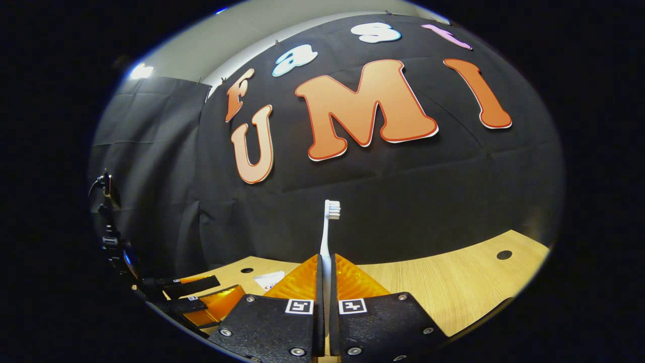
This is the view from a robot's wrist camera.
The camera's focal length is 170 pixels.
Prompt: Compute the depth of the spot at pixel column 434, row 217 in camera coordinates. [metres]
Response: It's about 0.34 m away.

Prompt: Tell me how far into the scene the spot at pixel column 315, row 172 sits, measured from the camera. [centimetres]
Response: 47 cm or so.

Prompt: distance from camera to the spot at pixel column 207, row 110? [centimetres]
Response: Close to 71 cm.

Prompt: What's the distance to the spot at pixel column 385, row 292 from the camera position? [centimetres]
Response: About 7 cm from the camera.

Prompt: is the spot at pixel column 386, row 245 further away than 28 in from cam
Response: no

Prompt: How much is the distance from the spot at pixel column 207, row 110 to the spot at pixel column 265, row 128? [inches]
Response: Around 25 in.

